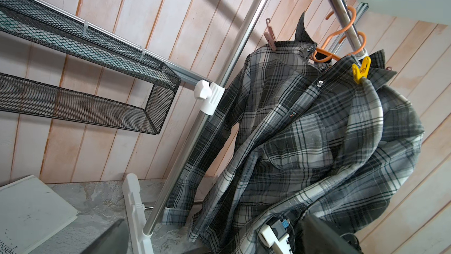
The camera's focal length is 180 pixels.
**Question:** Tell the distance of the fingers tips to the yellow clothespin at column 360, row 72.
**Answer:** ~0.387 m

